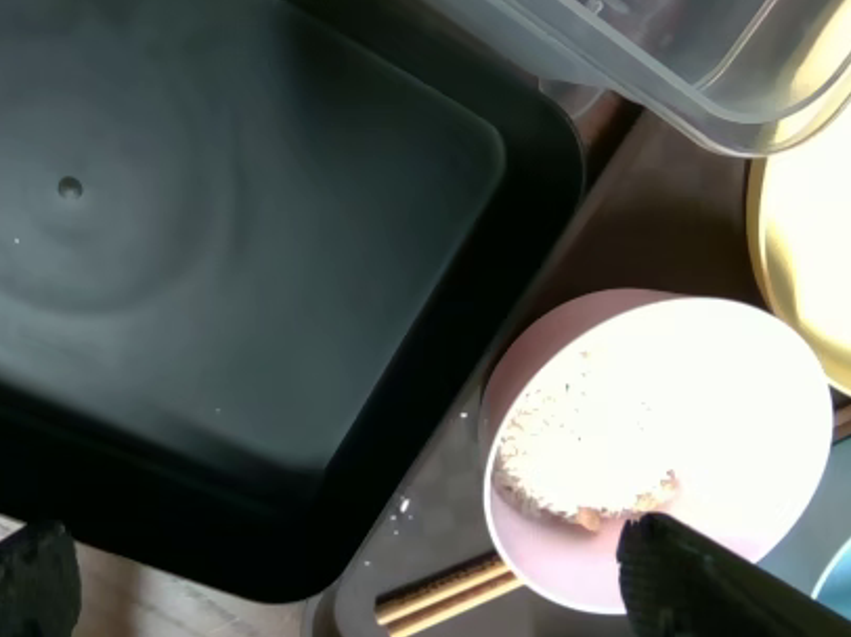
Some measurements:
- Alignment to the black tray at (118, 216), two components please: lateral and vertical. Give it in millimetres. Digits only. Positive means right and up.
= [-74, 2]
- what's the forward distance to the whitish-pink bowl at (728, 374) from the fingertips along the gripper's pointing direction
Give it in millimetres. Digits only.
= 139
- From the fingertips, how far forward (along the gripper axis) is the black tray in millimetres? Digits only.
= 144
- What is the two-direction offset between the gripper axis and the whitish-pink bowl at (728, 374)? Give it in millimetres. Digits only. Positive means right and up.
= [139, -56]
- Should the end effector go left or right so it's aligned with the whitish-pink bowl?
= right
